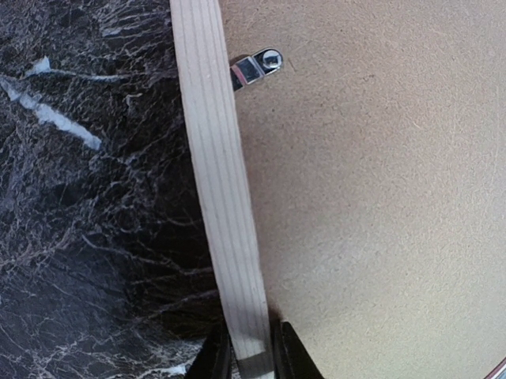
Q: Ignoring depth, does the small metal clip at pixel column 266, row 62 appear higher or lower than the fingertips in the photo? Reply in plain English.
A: In the photo, the small metal clip at pixel column 266, row 62 appears higher than the fingertips.
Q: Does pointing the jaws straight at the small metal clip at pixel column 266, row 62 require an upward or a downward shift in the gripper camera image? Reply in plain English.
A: It has to go up to point at the small metal clip at pixel column 266, row 62.
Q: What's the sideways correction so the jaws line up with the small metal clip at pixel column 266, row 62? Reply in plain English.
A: I'd say 0.004 meters right.
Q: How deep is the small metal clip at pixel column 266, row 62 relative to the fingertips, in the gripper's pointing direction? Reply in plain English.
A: 0.035 meters.
